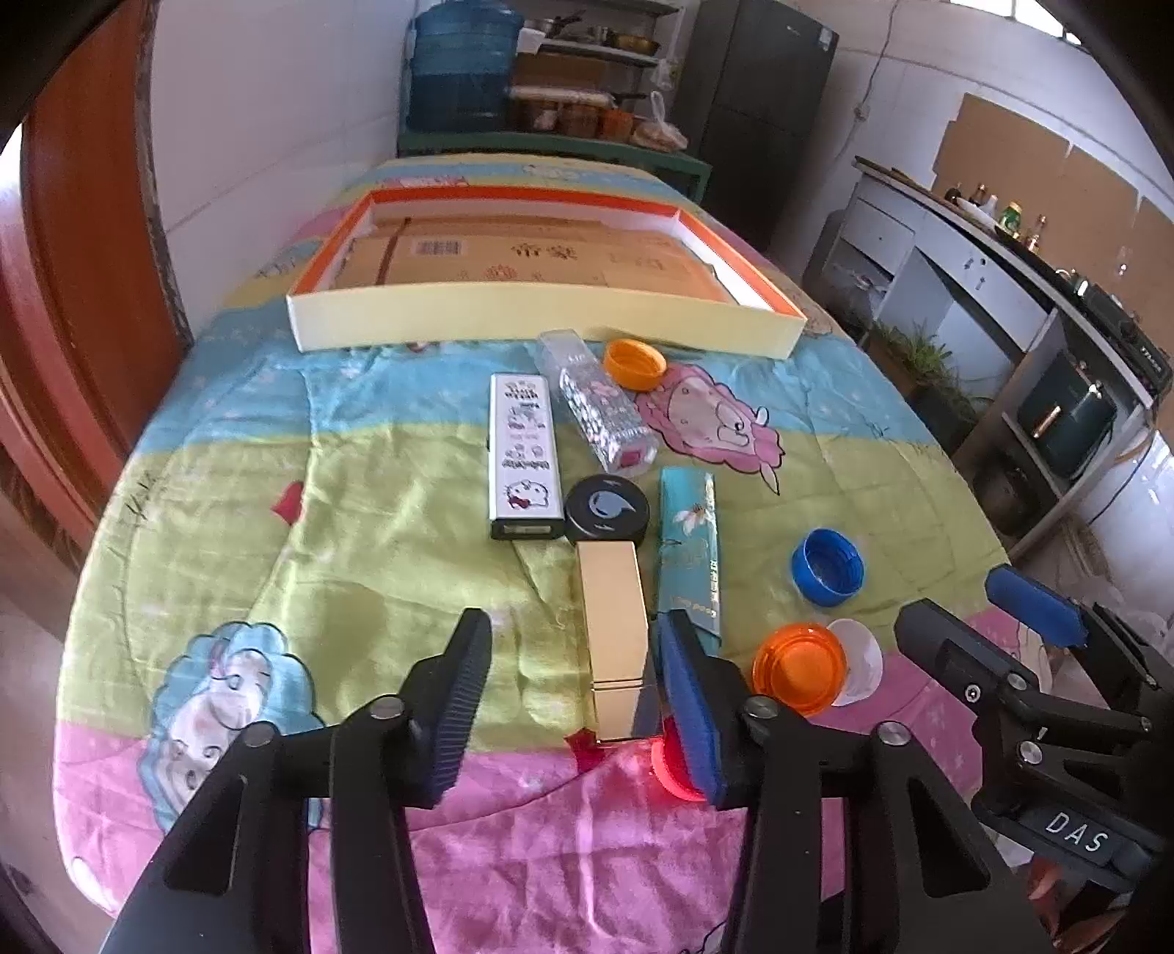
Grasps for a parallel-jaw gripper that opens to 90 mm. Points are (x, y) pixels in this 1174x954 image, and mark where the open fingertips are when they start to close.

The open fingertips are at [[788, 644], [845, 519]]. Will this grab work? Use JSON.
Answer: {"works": false, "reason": "blocked"}

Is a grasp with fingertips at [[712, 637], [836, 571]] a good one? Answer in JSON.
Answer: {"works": false, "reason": "slips"}

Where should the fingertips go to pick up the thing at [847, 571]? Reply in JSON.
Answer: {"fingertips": [[768, 587], [867, 560]]}

